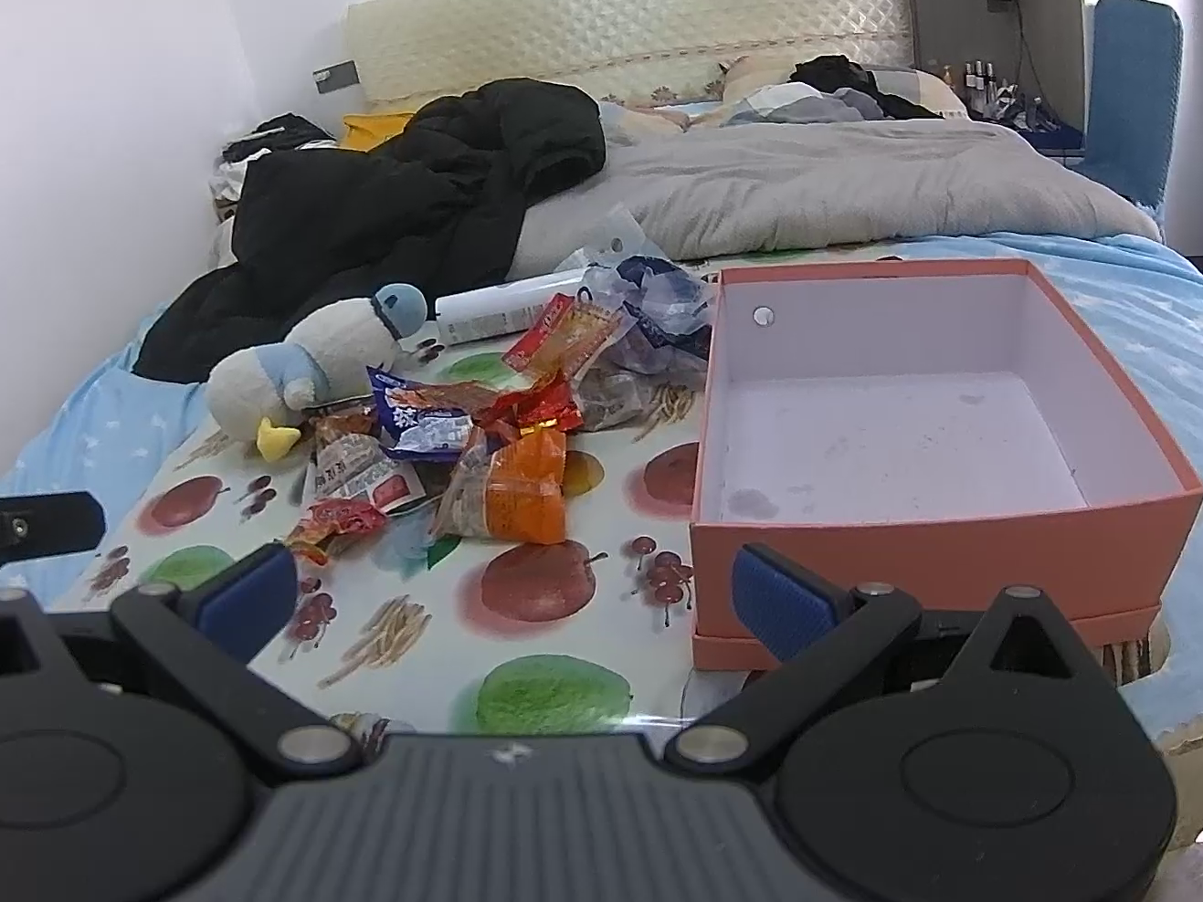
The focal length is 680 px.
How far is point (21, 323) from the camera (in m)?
1.23
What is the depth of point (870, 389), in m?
0.56
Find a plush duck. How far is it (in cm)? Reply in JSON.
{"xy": [258, 393], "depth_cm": 64.0}
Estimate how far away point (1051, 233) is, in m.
0.70
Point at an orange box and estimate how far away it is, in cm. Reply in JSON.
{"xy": [923, 426], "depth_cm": 49.5}
